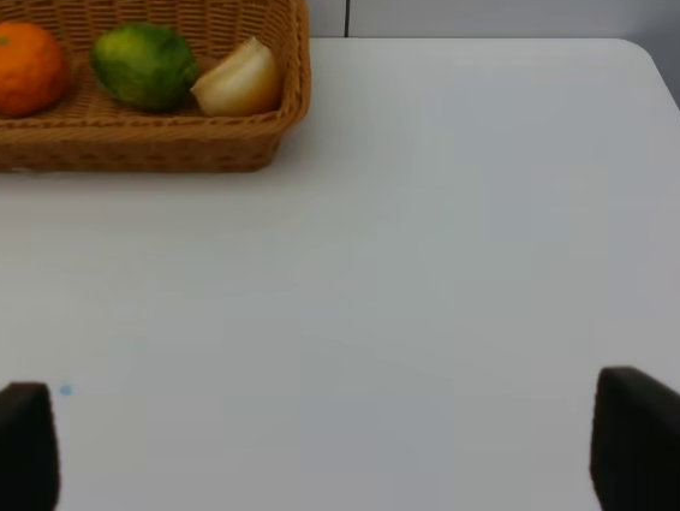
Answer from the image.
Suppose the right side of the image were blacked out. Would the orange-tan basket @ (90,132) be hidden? no
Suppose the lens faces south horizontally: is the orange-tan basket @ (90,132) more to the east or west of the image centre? east
